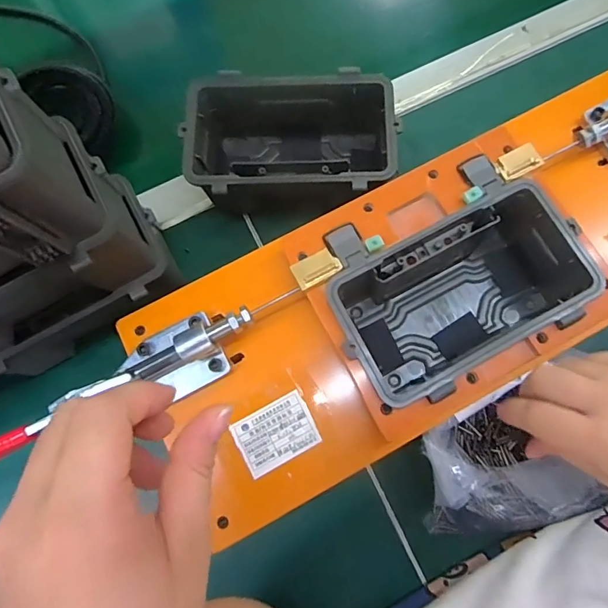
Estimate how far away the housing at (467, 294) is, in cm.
34.6
